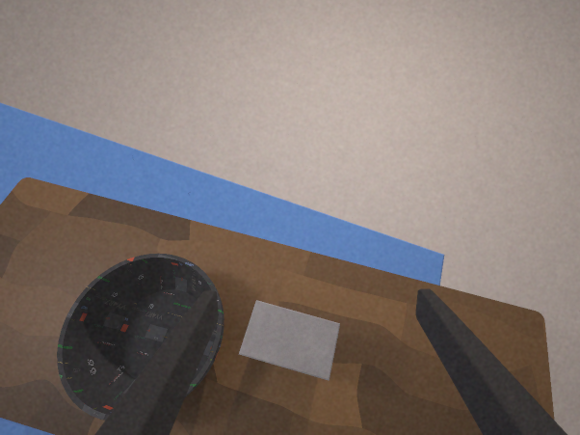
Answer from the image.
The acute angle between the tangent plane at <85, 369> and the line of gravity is 16°.
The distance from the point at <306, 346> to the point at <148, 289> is 0.173 m.
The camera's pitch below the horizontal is 65°.
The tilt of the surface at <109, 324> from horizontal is 54°.
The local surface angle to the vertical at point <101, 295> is 11°.
